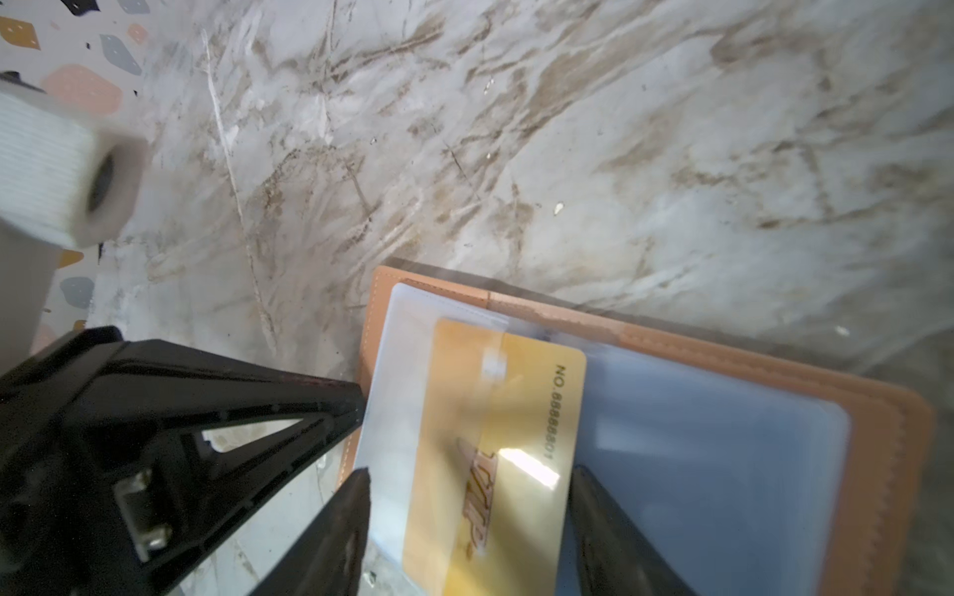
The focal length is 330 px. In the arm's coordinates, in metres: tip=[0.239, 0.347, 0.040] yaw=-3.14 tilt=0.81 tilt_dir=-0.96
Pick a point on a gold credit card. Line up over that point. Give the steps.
Gold credit card: at (505, 383)
Going straight down, the gripper lands at: (488, 476)
Gap right in the picture ≈ 0.006 m
Gap up in the picture ≈ 0.026 m
Picture right, in the arm's axes = (cos(yaw), sin(yaw)) = (cos(-3.14), sin(-3.14)) = (-1.000, -0.002)
Picture up, in the arm's axes = (-sin(yaw), cos(yaw)) = (0.002, -1.000)
Move = gap right * picture right + gap up * picture up = 0.006 * (-1.000, -0.002) + 0.026 * (0.002, -1.000) = (-0.006, -0.026) m
Goal = tip + move = (0.239, 0.347) + (-0.006, -0.026) = (0.233, 0.321) m
Length of the move = sqrt((-0.006)^2 + (-0.026)^2) = 0.027 m
Lined up to begin with (within 0.02 m)? 0.027 >= 0.02, so no
